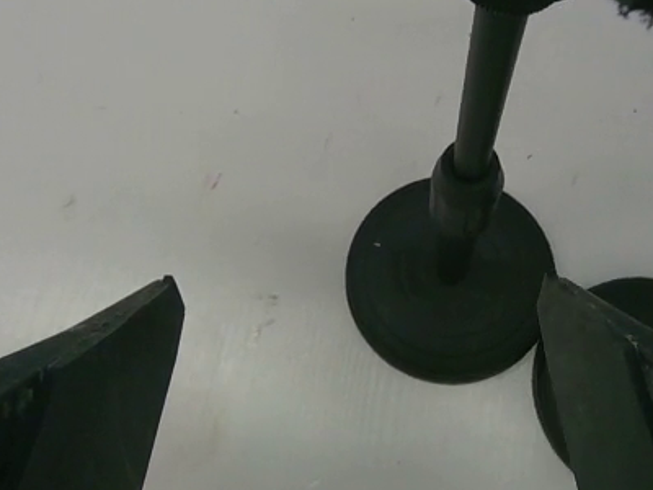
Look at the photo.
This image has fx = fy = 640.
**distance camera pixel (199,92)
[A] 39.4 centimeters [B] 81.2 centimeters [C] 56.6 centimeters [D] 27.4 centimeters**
[A] 39.4 centimeters

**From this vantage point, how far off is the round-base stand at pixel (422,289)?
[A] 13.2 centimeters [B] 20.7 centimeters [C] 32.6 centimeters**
[C] 32.6 centimeters

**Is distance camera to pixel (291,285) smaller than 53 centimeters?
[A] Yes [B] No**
[A] Yes

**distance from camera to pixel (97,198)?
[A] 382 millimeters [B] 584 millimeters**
[A] 382 millimeters

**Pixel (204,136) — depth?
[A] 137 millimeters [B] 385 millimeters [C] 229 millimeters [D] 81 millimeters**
[B] 385 millimeters

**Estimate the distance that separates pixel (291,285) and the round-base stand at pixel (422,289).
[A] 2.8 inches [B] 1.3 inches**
[A] 2.8 inches

